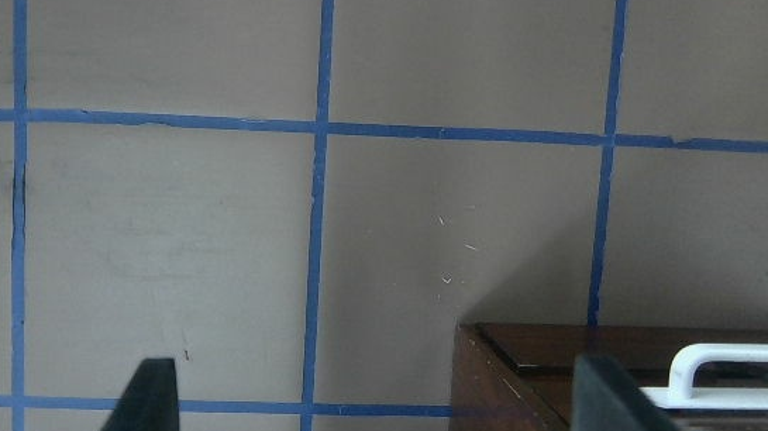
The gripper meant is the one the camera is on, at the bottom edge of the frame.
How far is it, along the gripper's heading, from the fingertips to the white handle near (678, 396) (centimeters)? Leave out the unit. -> 24.1
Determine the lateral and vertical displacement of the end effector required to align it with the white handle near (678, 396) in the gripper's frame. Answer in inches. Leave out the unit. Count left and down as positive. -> -8.4, 4.1
